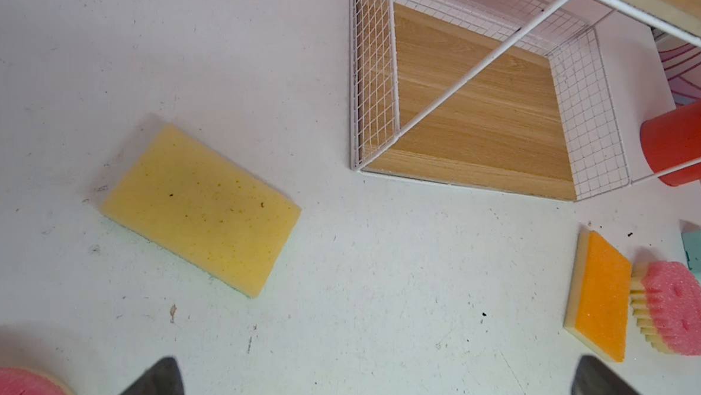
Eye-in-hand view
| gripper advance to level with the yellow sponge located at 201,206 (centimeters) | 17.0 |
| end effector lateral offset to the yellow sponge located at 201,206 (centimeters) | left 12.1 |
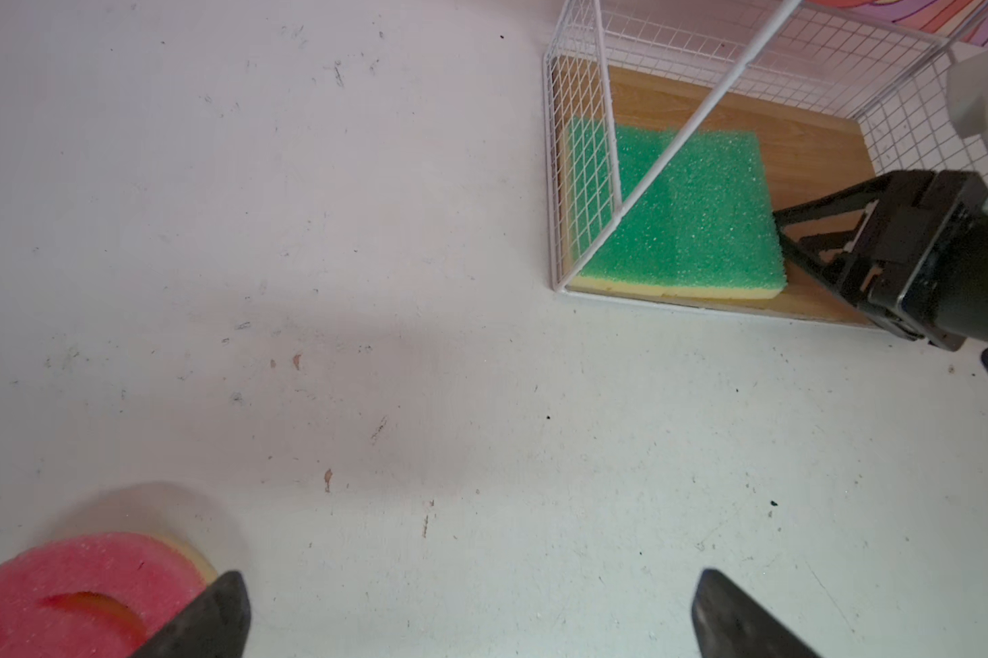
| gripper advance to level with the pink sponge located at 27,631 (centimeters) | 4.1 |
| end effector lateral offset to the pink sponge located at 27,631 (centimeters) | left 16.1 |
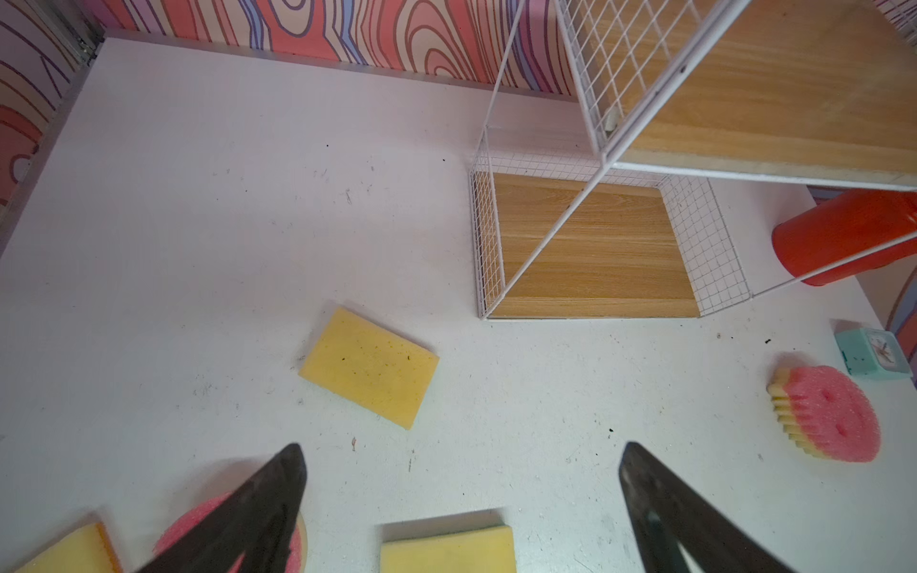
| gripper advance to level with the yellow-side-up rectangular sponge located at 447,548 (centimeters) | 8.2 |
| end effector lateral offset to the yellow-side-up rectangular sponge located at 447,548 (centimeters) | left 1.1 |
